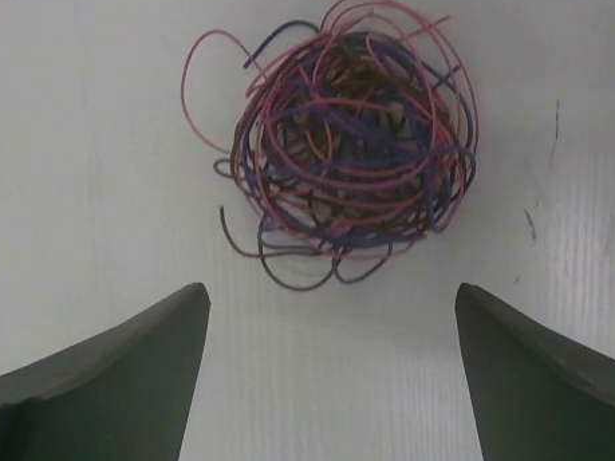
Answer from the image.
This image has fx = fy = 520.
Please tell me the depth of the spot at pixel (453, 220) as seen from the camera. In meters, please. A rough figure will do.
0.25 m.
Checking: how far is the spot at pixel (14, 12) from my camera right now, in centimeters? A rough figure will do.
31 cm.
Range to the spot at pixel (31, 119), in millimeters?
314 mm.
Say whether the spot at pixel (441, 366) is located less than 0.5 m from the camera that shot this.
Yes.
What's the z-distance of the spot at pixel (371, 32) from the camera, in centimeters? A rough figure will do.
24 cm.
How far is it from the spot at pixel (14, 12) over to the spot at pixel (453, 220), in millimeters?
276 mm.
